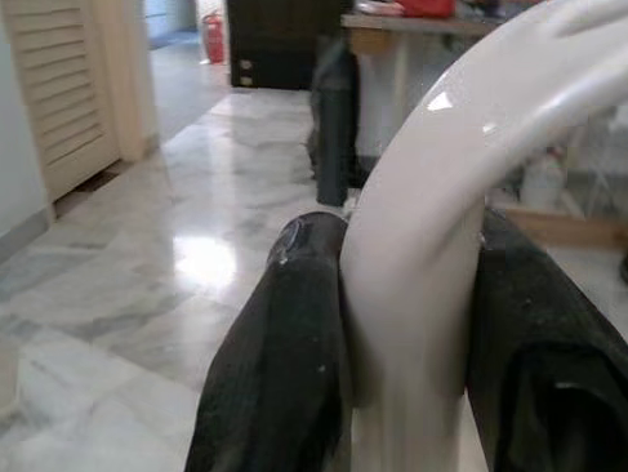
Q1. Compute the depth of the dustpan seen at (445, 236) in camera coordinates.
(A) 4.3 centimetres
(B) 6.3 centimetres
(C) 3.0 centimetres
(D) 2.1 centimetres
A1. (B) 6.3 centimetres

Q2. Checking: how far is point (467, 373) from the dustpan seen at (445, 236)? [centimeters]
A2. 2.7 centimetres.

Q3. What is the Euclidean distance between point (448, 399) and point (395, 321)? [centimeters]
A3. 2.0 centimetres.

